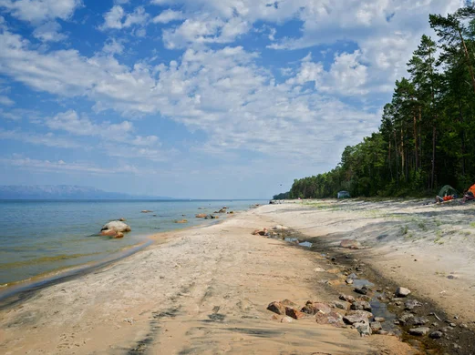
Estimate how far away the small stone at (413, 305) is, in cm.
656.2
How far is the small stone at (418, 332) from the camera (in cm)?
529.3
